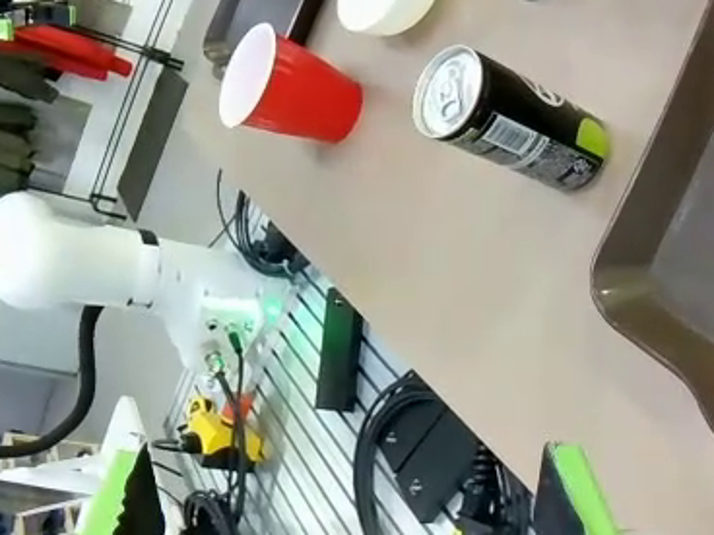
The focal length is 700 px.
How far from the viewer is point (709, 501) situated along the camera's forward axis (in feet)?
1.00

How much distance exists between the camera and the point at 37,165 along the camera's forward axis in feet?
11.40

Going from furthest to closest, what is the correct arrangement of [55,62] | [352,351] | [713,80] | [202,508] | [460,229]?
1. [55,62]
2. [202,508]
3. [352,351]
4. [460,229]
5. [713,80]

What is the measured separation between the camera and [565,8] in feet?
1.47

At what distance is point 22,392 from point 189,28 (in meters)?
2.28

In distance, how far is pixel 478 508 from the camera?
1.861ft

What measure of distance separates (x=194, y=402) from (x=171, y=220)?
2261 millimetres

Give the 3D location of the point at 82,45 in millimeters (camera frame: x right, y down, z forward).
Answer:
(-1331, -1081, 3133)

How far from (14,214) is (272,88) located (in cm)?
44.0

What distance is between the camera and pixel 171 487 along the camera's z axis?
1.05 meters

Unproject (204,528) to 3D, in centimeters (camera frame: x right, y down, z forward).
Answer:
(-20.9, 36.2, 91.5)

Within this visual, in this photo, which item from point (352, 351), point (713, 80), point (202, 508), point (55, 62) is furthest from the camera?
point (55, 62)

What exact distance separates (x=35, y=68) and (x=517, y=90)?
3.38 meters

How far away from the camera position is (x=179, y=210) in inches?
122.77

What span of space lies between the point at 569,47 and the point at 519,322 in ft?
0.61

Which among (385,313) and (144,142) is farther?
(144,142)

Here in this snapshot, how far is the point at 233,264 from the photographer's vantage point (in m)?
0.97

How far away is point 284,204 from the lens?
72.0cm

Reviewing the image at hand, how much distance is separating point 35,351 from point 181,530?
3162 millimetres

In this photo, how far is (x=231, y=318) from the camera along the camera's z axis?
95.2 cm

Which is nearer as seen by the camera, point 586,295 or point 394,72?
point 586,295

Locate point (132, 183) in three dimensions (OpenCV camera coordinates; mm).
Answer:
(-1208, -455, 3655)

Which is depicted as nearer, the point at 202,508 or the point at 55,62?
the point at 202,508
